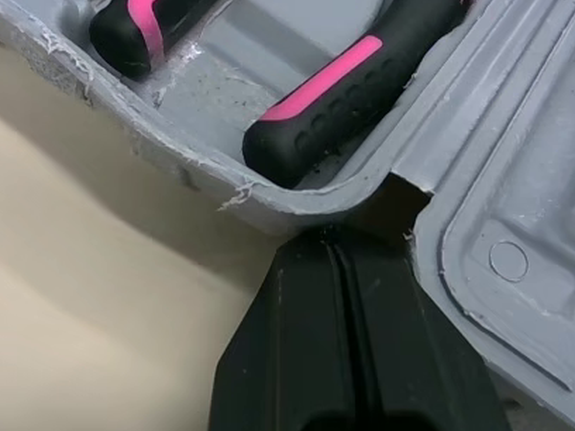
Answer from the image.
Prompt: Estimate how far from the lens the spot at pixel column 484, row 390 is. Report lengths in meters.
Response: About 0.064 meters.

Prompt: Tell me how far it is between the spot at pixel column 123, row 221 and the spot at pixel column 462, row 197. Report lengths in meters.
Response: About 0.060 meters.

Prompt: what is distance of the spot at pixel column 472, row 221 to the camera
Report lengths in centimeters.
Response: About 8.8 centimeters.

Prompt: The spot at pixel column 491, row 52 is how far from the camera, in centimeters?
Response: About 10.6 centimeters.

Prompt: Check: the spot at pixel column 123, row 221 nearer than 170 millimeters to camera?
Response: Yep.

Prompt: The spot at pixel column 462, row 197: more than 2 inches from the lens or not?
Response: Yep.

